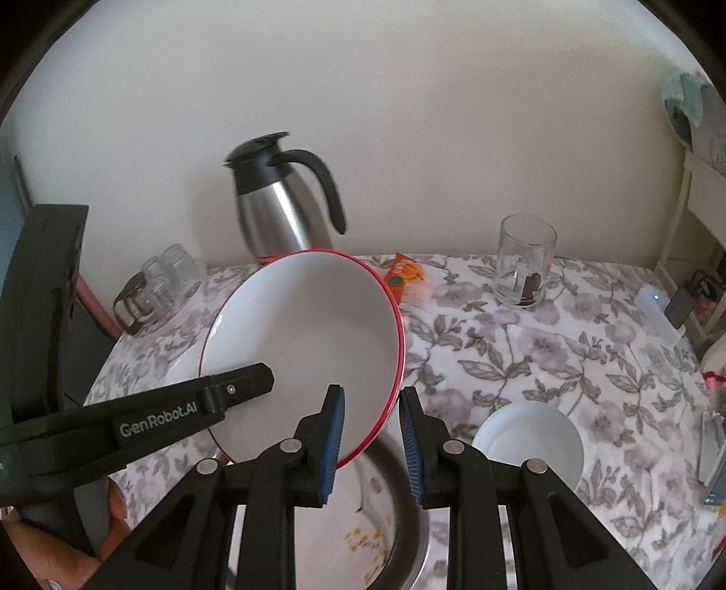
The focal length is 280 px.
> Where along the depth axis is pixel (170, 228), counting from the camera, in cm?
around 57.2 cm
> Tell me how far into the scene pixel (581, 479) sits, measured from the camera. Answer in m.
around 0.192 m
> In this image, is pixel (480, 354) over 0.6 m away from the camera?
no
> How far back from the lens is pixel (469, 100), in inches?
around 11.7 in
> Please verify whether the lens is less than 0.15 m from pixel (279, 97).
no
